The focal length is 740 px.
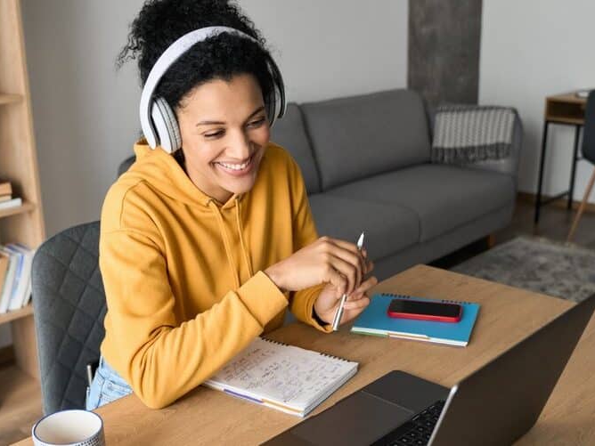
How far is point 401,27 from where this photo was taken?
14.3 feet

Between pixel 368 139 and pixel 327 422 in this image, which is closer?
pixel 327 422

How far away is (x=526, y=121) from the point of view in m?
4.73

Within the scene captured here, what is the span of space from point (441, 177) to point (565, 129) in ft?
4.15

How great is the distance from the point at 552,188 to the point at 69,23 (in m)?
3.17

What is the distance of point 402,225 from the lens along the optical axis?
125 inches

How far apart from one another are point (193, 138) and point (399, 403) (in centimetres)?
52

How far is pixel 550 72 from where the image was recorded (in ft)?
15.0

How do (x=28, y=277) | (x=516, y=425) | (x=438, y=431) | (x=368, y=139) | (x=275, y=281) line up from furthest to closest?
(x=368, y=139) → (x=28, y=277) → (x=275, y=281) → (x=516, y=425) → (x=438, y=431)

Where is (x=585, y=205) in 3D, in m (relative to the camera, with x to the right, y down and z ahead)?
(1.72, -0.11, 4.42)

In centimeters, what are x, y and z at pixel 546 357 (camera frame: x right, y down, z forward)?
(30, 16, 89)

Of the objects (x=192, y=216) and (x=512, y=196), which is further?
(x=512, y=196)

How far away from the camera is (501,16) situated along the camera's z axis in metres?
4.70

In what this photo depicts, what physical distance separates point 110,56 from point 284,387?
7.08ft

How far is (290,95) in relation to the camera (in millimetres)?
3764

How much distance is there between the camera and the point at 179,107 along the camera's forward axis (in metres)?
1.18

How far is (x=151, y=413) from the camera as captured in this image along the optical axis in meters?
1.07

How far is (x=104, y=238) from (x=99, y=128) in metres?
1.89

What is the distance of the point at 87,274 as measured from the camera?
135cm

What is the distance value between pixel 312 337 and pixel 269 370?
0.16 meters

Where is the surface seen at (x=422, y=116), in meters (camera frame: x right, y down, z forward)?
(0.69, -0.59, 4.08)

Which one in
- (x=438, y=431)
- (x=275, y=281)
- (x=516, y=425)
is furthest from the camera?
(x=275, y=281)

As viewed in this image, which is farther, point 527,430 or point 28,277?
point 28,277
